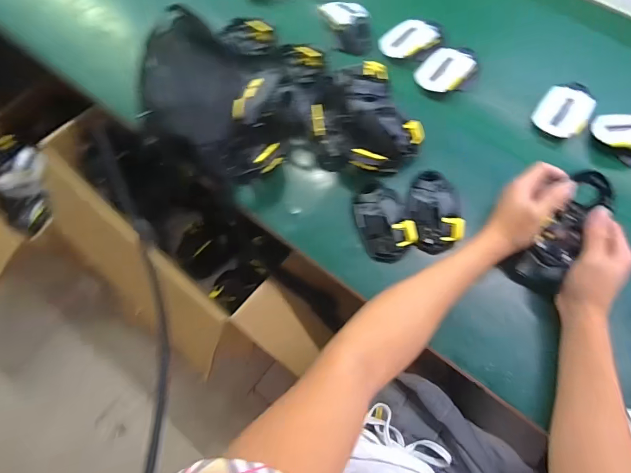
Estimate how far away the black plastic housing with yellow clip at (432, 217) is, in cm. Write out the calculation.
Edges: (425, 170), (444, 252)
True size ≈ 11.4 cm
Apparent size = √((444 - 425)² + (252 - 170)²) = 84 px
Focal length ≈ 360 px
Depth = focal length · true size / apparent size = 360 · 11.4 / 84 = 48.9 cm
